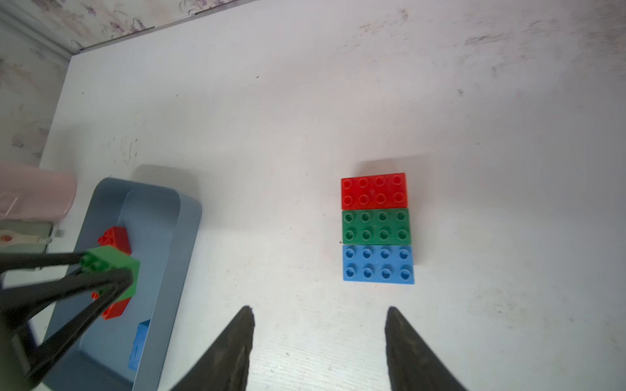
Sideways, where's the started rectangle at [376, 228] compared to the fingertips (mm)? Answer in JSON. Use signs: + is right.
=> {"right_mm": 58}
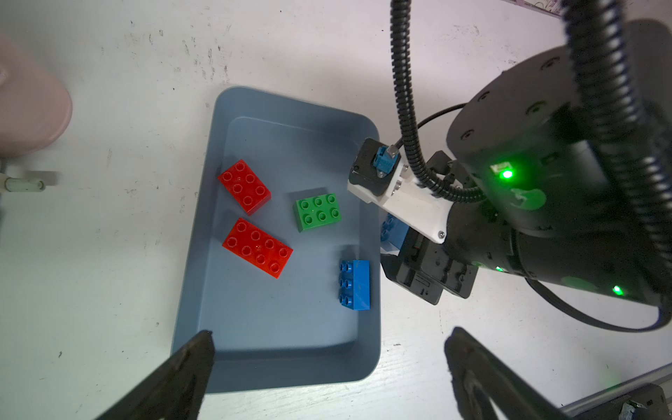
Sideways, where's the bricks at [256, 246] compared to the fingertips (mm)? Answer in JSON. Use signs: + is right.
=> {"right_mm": -77}
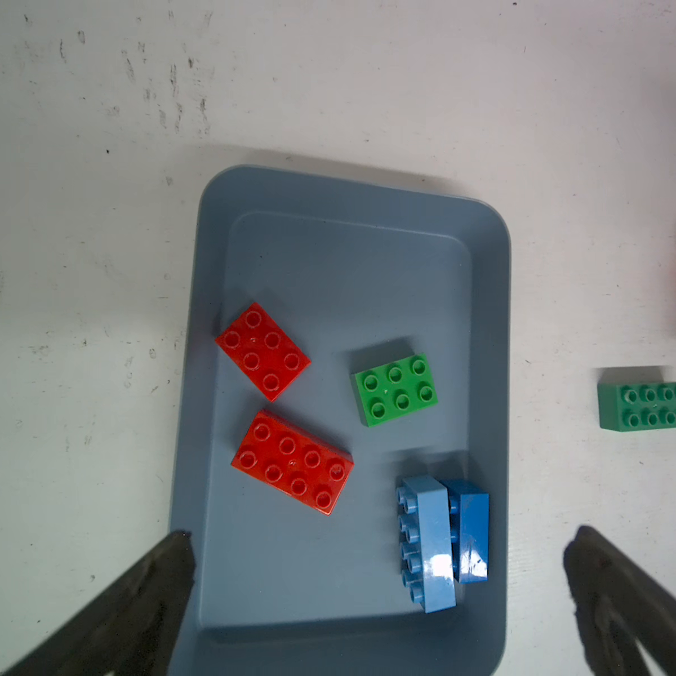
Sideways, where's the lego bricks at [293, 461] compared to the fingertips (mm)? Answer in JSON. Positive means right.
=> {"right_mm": -52}
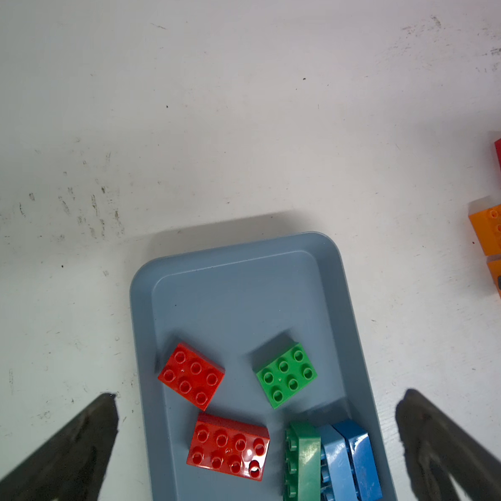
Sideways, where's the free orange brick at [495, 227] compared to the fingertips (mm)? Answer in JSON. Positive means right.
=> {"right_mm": 261}
